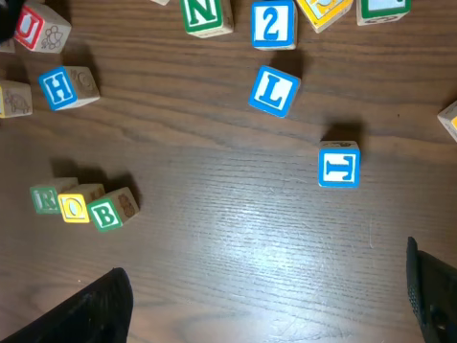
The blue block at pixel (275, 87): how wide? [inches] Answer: 1.2
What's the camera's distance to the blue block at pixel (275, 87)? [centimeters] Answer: 22.7
